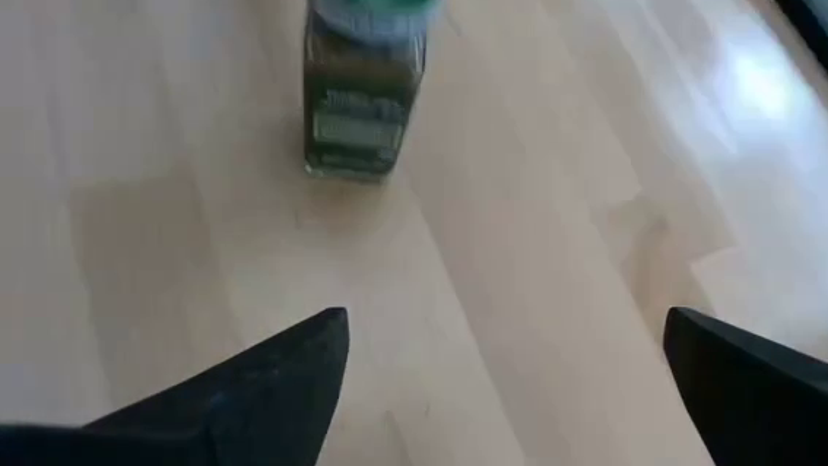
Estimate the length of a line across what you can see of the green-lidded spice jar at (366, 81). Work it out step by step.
Physical span ~ 4.0 cm
Opposite edges: (304, 74), (417, 87)
Span in pixels = sqrt((417 - 304)**2 + (87 - 74)**2) = 114 px
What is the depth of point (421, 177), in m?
0.244
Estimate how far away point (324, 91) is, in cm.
17.0
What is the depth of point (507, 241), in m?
0.245
